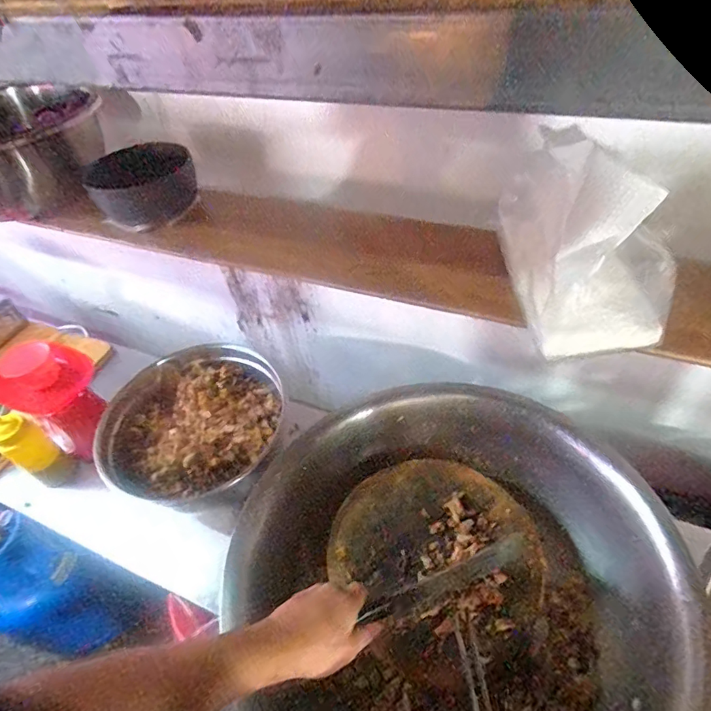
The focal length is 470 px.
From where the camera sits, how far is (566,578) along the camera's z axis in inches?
26.91

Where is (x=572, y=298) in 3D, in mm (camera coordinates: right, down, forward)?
(179, -47, 391)

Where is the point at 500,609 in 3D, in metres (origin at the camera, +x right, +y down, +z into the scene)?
(0.183, 0.321, 0.599)

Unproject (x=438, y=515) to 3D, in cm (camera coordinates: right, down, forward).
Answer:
(12.3, 23.7, 69.9)

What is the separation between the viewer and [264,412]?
0.839 metres

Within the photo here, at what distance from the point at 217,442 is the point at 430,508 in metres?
0.356

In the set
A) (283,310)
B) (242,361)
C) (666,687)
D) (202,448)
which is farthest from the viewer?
(283,310)

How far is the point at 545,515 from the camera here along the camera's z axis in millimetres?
729

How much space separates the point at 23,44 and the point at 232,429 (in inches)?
23.52

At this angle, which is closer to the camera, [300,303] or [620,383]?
[620,383]

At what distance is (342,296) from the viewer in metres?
0.953

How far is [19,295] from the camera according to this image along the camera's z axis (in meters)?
1.431

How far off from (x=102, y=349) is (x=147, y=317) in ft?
0.706

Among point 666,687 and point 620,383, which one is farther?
point 620,383

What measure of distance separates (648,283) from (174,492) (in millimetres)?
710

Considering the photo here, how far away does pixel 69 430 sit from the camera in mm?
908

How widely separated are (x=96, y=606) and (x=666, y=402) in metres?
1.352

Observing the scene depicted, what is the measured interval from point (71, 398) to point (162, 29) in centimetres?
78.8

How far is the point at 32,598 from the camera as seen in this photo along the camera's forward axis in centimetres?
113.7

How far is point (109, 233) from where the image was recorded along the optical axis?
26.35 inches

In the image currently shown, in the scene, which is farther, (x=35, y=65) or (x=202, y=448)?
(x=202, y=448)

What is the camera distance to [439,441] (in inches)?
30.82

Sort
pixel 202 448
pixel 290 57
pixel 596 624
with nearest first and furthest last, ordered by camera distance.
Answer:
pixel 290 57 < pixel 596 624 < pixel 202 448
